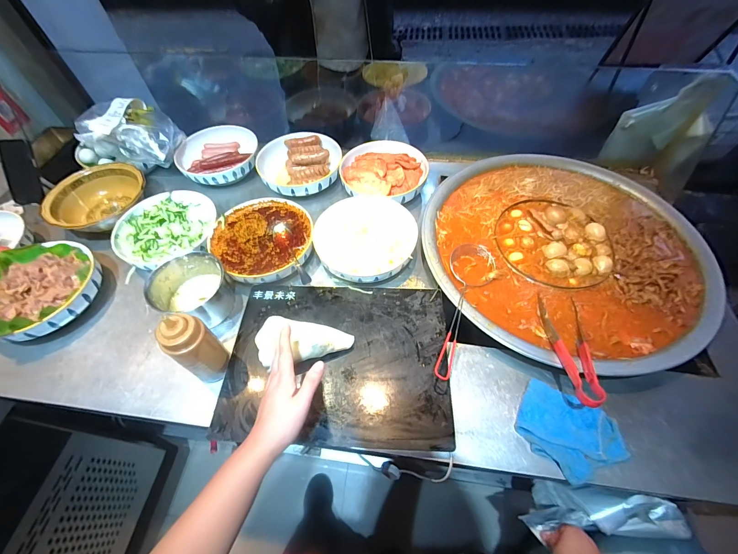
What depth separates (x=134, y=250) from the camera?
0.74 meters

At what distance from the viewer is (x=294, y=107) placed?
107.4cm

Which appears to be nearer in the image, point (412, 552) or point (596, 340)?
point (596, 340)

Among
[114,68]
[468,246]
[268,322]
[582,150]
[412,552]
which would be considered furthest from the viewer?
[114,68]

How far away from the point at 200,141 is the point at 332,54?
478mm

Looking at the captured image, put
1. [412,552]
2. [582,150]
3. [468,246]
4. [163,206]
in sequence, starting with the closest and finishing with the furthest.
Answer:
[468,246] < [163,206] < [582,150] < [412,552]

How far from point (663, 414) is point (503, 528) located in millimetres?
833

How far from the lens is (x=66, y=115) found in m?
1.05

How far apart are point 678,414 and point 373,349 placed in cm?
52.7

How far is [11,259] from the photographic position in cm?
68.2

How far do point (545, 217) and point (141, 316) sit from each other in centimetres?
92.2

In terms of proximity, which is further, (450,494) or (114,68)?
(114,68)

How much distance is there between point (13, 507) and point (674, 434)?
1.22 metres

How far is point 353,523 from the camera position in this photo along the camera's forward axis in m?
1.09

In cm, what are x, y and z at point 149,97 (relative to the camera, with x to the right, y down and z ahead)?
(-96.8, -78.9, 141.0)

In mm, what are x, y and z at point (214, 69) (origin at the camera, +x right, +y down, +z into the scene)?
(-520, -694, 1075)

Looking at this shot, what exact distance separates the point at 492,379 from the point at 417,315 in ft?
0.58

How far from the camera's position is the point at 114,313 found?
2.261ft

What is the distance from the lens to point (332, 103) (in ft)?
3.46

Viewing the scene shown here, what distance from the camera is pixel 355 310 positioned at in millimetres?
642

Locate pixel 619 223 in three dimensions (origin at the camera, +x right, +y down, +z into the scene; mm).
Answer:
(577, -123, 739)

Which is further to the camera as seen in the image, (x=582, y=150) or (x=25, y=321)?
(x=582, y=150)

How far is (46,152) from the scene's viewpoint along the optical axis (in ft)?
3.23
